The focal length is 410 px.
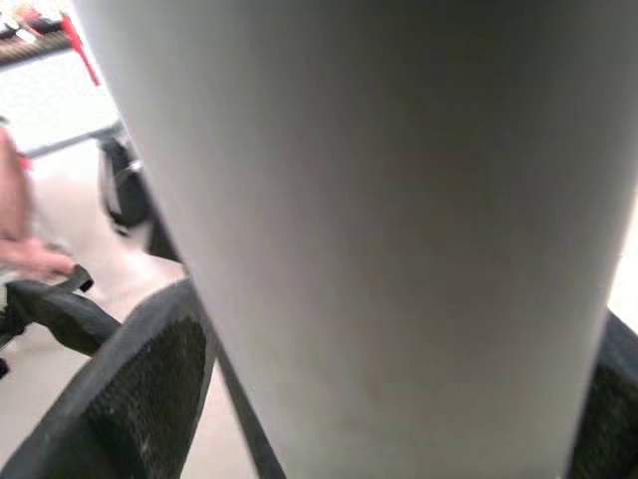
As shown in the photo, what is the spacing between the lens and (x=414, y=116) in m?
0.039

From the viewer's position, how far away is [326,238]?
4.9cm

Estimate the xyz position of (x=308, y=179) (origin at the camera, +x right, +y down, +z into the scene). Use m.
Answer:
(-0.001, -0.006, 0.047)

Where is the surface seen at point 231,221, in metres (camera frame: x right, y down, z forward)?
(-0.015, -0.002, 0.067)

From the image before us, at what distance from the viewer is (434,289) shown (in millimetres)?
50

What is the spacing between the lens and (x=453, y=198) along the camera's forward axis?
0.042 meters

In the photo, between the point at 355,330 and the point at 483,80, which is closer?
the point at 483,80

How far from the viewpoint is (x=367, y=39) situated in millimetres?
39

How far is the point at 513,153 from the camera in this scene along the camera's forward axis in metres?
0.042

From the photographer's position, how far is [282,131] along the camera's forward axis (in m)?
0.045

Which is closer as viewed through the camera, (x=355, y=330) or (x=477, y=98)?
(x=477, y=98)

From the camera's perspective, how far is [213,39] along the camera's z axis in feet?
0.138

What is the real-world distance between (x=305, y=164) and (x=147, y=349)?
0.047 meters

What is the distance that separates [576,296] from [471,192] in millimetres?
37

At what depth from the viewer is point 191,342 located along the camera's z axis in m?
0.076

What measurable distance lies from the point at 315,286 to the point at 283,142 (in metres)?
0.021

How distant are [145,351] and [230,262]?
2.2 centimetres

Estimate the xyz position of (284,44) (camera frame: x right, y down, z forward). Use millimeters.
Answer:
(-4, -20, 42)
